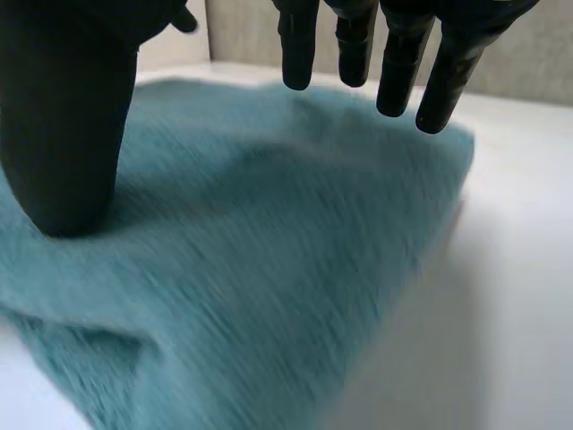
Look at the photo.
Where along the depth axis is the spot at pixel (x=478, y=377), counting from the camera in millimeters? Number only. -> 131
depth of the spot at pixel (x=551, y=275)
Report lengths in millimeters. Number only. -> 174
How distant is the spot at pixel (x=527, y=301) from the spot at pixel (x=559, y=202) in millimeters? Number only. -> 117
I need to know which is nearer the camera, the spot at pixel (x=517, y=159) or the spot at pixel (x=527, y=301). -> spot at pixel (x=527, y=301)
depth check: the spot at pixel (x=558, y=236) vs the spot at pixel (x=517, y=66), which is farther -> spot at pixel (x=517, y=66)
